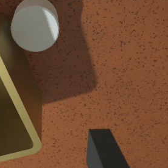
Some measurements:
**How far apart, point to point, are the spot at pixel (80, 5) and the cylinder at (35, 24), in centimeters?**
5.5 cm

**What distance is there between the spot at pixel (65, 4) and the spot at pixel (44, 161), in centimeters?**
22.3 cm

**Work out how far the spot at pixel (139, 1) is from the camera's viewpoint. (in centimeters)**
26.6 cm

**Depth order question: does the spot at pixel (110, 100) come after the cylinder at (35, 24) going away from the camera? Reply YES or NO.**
YES

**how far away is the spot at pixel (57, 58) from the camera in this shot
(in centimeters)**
28.7 cm

